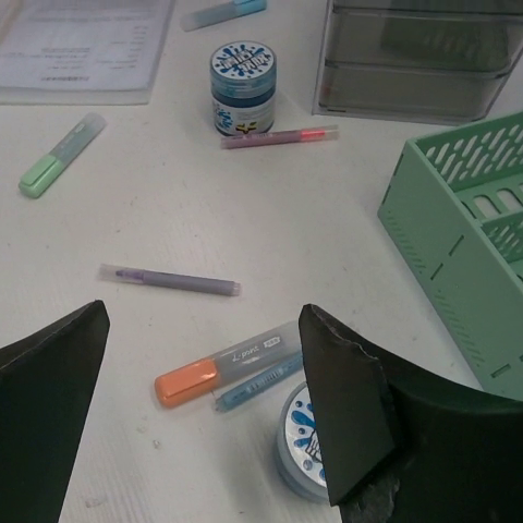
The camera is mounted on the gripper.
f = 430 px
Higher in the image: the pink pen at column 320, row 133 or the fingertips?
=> the pink pen at column 320, row 133
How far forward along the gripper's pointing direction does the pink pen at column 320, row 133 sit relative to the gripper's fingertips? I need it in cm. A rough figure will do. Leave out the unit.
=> 30
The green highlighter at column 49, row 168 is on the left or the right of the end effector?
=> left
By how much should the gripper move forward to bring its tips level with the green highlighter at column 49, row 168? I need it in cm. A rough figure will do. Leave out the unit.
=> 26
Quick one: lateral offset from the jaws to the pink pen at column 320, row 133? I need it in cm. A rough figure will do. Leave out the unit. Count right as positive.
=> 11
